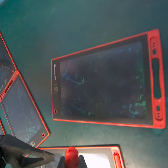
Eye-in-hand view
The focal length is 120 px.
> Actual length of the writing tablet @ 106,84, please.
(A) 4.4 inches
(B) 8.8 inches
(B) 8.8 inches
